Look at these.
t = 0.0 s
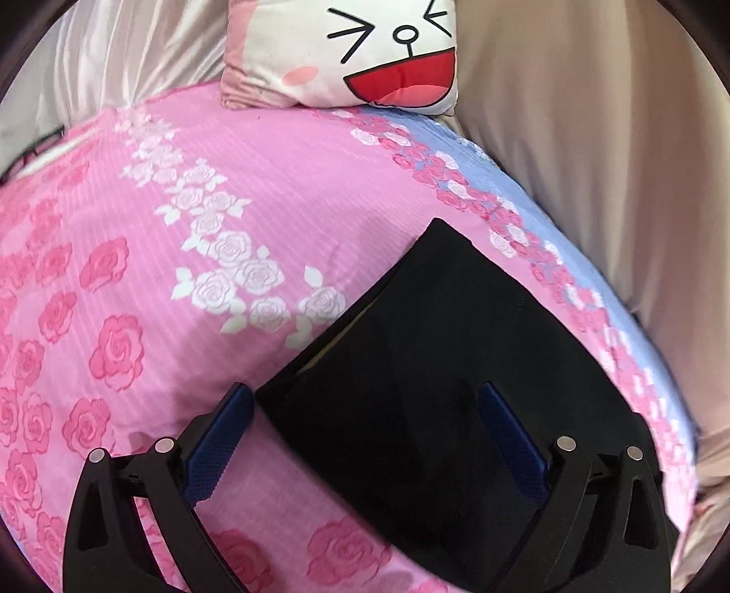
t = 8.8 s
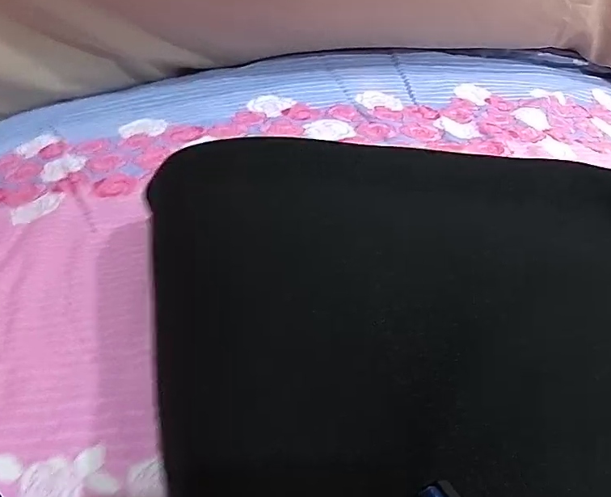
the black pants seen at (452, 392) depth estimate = 13.7 centimeters
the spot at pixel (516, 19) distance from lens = 44.2 centimeters
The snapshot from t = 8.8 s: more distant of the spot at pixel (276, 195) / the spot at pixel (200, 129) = the spot at pixel (200, 129)
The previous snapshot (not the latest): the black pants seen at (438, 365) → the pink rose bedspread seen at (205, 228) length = 15.2 centimeters
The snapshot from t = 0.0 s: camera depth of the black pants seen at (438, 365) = 12.9 centimeters
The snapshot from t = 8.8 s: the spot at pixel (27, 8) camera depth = 33.4 centimeters
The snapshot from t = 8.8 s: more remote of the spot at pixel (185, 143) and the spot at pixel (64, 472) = the spot at pixel (185, 143)
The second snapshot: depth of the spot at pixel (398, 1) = 39.9 centimeters
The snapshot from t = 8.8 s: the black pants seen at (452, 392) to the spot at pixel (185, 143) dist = 27.0 centimeters
